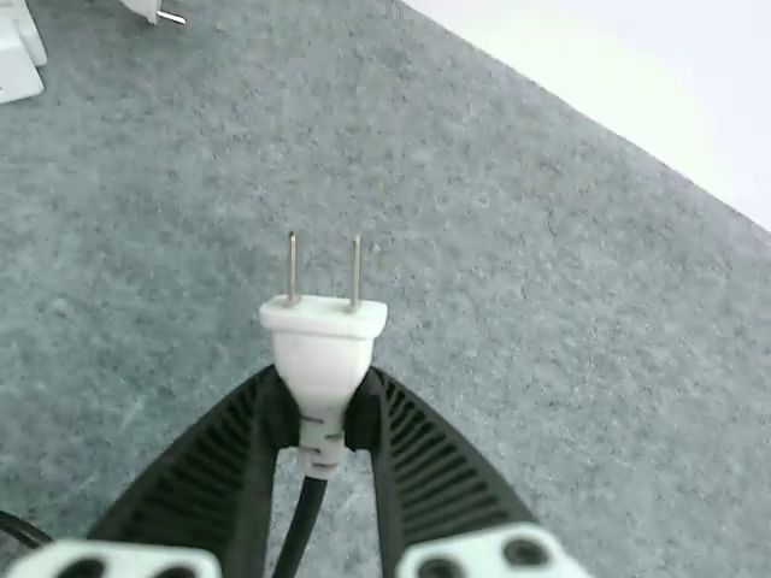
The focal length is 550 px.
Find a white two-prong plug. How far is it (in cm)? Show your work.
Position in the image: (322, 336)
Endpoints: (271, 336), (369, 367)
Apparent span = √((369 - 271)² + (367 - 336)²) = 103 px
Real span ≈ 2.3 cm
Distance = focal length · real span / apparent span = 550 · 2.3 / 103 = 12.3 cm
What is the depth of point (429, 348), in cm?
27.3
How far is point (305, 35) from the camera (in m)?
0.389
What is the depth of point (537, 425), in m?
0.262
